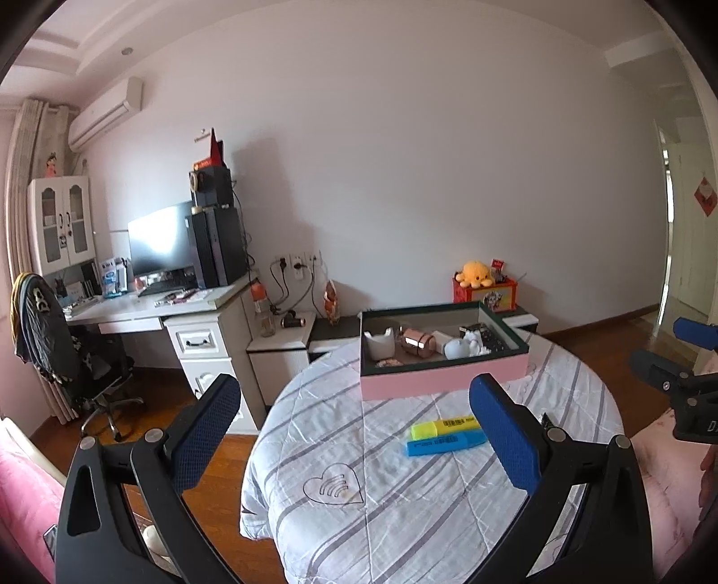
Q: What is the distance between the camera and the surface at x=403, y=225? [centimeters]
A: 143.5
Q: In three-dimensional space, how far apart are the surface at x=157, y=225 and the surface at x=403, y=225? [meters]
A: 1.413
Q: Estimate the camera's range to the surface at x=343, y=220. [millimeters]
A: 1430
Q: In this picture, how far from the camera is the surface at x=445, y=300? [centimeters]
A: 155.3
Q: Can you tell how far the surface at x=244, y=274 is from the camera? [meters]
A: 1.376
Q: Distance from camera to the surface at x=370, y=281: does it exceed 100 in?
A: No.
